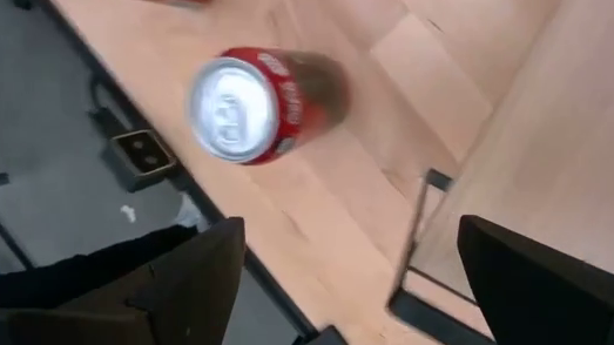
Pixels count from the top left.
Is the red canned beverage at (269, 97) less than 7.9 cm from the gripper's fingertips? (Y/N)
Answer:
N
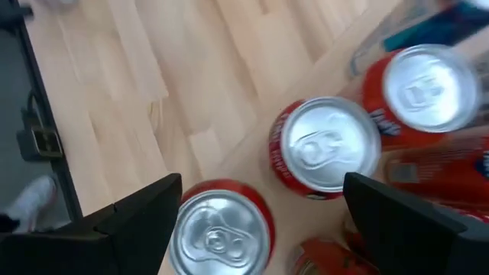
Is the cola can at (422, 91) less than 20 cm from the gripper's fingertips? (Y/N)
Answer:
Y
